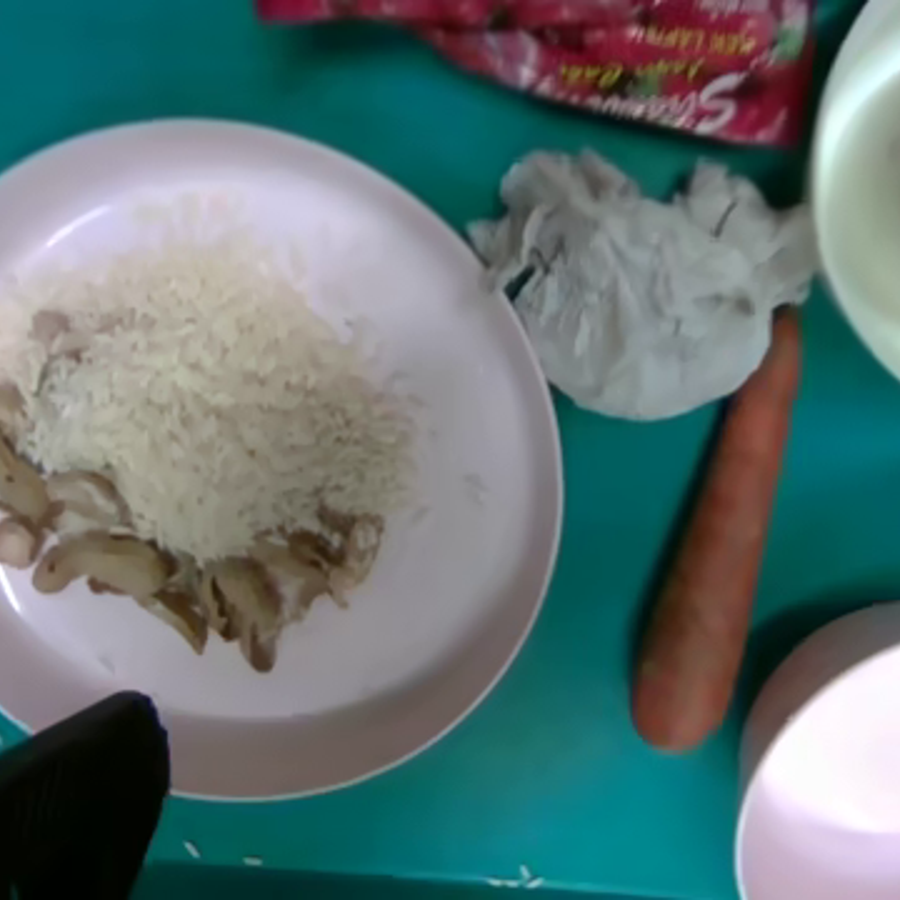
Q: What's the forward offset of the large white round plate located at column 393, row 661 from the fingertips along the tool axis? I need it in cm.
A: 12 centimeters
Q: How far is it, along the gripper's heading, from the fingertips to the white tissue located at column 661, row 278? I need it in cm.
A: 11 centimeters
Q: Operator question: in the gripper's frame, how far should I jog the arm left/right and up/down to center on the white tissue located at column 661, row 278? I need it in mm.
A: 24 millimeters right, then 27 millimeters up
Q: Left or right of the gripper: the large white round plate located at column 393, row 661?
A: left
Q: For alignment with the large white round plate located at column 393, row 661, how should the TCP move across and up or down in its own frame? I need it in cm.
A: 5 centimeters left, then 9 centimeters down
